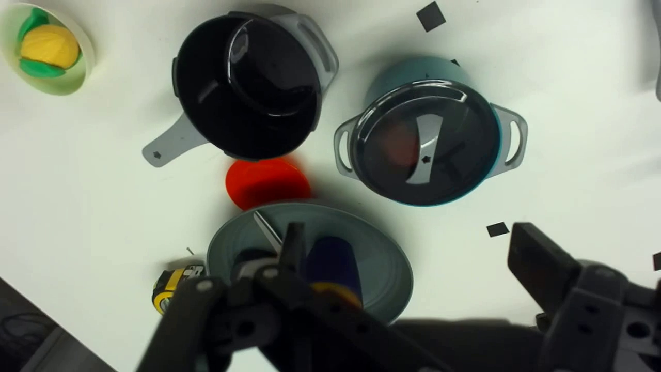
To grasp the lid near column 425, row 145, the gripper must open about 4.5 inches.
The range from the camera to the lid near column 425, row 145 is 11.3 inches.
